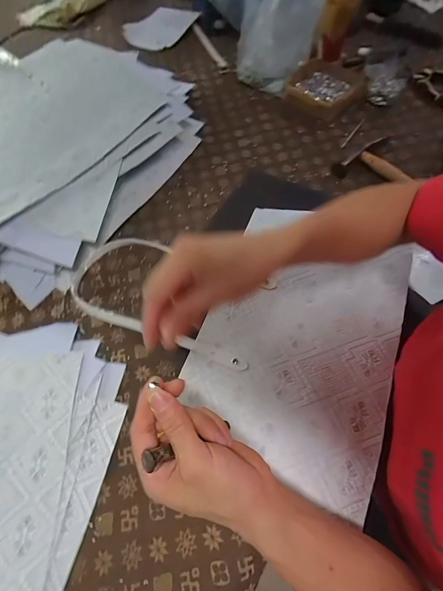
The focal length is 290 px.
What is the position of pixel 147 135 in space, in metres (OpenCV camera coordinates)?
(-0.141, -0.308, 0.559)

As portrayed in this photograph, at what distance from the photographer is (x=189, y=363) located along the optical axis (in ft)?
1.338

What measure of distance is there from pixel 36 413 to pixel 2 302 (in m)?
0.214

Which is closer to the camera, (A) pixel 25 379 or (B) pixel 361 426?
(B) pixel 361 426

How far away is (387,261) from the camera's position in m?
0.453

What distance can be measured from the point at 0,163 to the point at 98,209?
18.0cm

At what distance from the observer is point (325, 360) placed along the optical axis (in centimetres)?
40.3

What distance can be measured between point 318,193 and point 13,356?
1.876 feet

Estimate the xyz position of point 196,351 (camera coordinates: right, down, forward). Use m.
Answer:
(-0.036, 0.080, 0.414)

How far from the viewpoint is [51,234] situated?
46.4cm

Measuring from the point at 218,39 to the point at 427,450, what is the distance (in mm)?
965

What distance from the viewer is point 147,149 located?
56.8cm

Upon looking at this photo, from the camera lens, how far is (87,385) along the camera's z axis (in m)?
0.409

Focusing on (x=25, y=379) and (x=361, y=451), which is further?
(x=25, y=379)

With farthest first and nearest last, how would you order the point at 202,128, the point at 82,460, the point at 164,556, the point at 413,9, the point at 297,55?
the point at 413,9 > the point at 297,55 > the point at 202,128 > the point at 82,460 > the point at 164,556

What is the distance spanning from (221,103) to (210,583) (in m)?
0.840

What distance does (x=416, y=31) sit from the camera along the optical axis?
77.3 cm

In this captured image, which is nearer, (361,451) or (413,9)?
(361,451)

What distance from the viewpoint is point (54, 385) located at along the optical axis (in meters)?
0.403

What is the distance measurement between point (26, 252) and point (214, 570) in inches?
19.51

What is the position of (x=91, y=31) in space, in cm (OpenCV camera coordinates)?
(-37.4, -76.0, 83.9)

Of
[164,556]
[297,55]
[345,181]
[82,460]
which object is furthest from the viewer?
[297,55]

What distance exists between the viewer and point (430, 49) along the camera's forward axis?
2.385 ft
